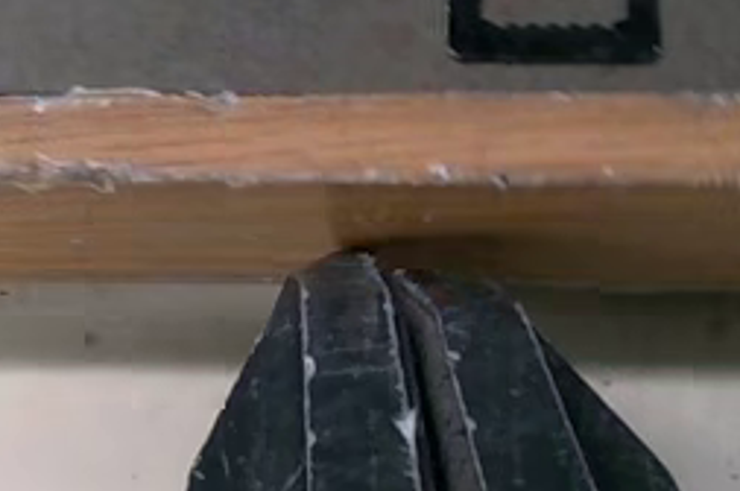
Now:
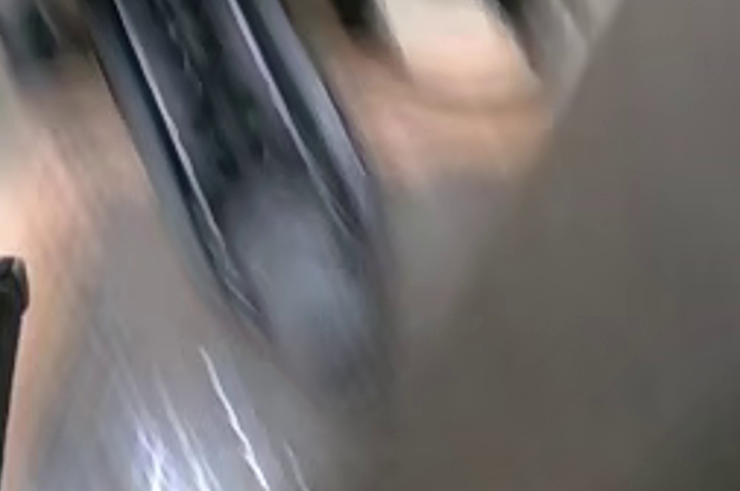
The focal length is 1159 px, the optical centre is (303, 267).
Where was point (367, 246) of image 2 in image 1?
out of view
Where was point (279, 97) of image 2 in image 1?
out of view
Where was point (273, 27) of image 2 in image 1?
out of view
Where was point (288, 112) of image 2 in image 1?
out of view
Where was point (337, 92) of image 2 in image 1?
out of view
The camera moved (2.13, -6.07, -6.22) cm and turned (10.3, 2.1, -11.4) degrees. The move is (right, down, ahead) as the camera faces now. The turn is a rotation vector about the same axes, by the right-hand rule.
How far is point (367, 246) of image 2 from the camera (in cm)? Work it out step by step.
Match in image 1: out of view, so can't triangulate
Depth by eye ≈ 14.2 cm
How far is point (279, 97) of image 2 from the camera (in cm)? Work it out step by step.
Match in image 1: out of view, so can't triangulate
Depth by eye ≈ 15.2 cm
